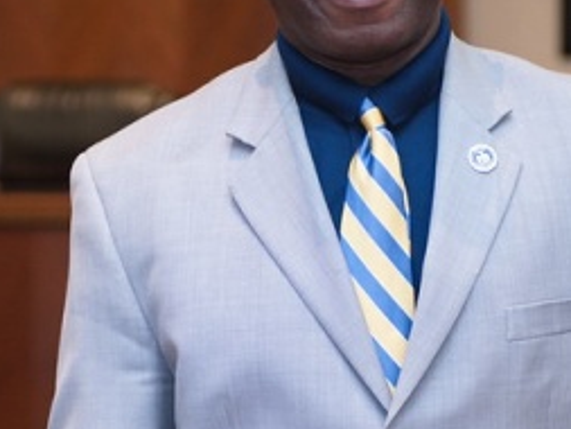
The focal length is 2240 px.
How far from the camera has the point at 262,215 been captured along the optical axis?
1955mm

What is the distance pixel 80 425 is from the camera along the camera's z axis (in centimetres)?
197

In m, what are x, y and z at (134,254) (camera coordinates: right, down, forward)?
(-0.13, 0.04, 1.99)

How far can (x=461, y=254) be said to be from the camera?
1.91m

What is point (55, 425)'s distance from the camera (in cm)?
201

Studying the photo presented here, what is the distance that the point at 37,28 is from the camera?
9026 millimetres

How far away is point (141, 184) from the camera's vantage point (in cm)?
202

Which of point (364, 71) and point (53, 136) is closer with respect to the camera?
point (364, 71)

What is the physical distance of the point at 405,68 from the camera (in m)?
2.00

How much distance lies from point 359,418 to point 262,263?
16cm

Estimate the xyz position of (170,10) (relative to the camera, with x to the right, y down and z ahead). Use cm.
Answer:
(-46, -81, 894)

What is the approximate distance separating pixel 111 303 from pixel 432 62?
1.17 feet

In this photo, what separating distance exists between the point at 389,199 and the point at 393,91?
0.10m

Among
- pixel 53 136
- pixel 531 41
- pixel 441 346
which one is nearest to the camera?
pixel 441 346

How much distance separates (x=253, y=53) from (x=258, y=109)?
695 cm

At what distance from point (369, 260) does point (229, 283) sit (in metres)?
0.12

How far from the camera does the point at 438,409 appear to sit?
188cm

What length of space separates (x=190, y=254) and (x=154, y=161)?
118 millimetres

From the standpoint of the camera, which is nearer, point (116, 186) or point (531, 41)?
point (116, 186)

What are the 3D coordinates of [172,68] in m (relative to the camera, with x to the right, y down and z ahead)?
(-0.45, -0.58, 8.94)

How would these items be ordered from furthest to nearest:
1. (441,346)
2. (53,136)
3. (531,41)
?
(531,41)
(53,136)
(441,346)

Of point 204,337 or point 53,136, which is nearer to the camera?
point 204,337

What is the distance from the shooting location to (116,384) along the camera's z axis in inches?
77.7
